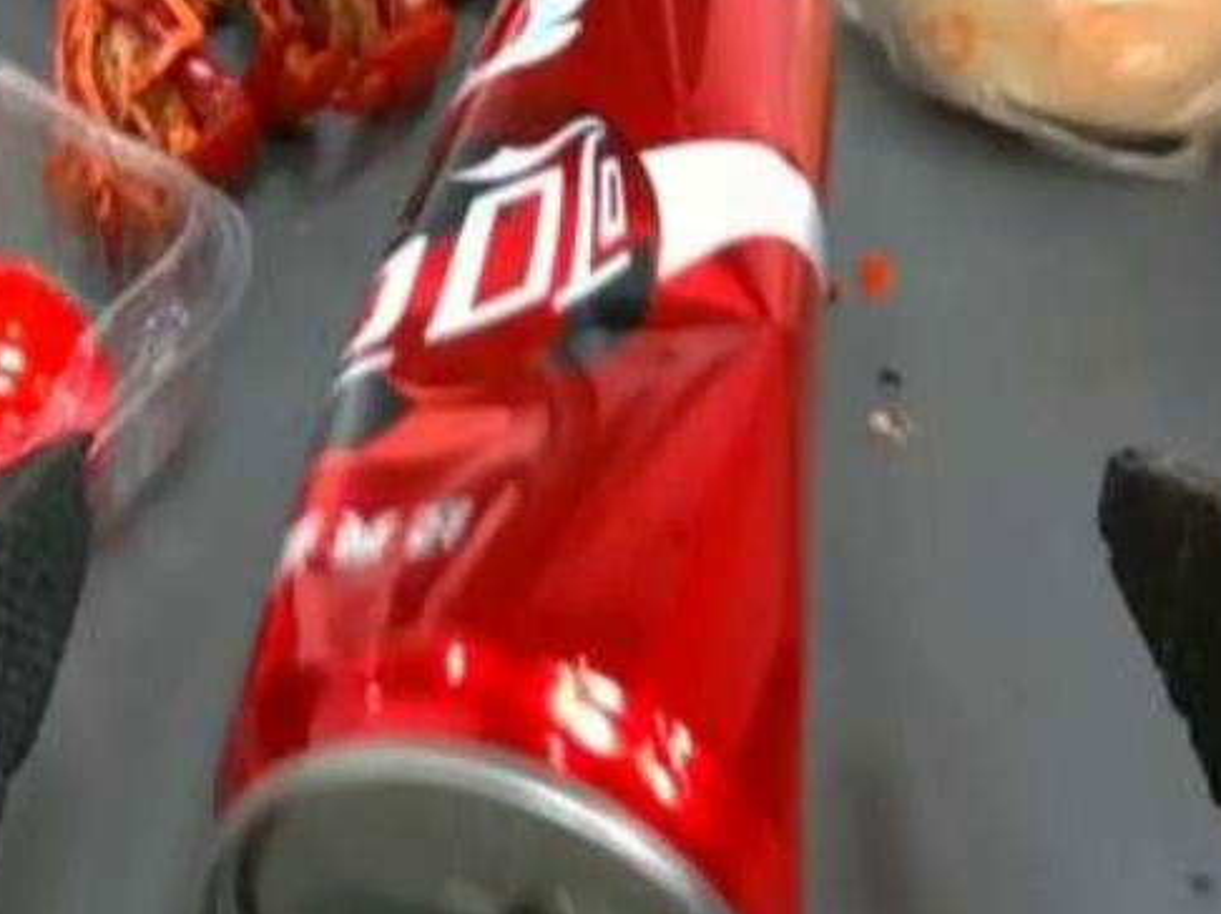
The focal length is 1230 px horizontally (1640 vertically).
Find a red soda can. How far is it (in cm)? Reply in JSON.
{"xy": [506, 890], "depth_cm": 10.1}
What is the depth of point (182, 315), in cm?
17.2
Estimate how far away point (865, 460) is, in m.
0.188
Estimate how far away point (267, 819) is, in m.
0.101
